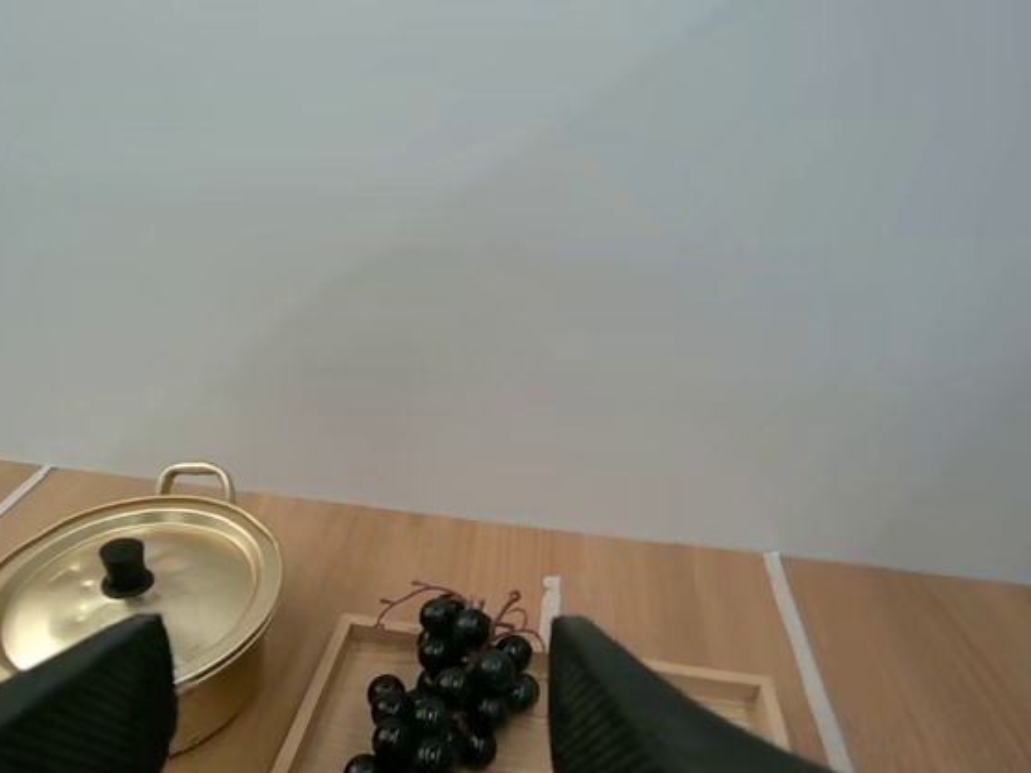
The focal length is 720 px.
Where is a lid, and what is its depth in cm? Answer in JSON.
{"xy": [186, 558], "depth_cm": 42.2}
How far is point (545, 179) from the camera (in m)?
0.44
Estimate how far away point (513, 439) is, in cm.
53.6
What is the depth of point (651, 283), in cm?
45.8
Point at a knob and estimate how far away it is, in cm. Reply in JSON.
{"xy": [129, 576], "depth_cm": 38.5}
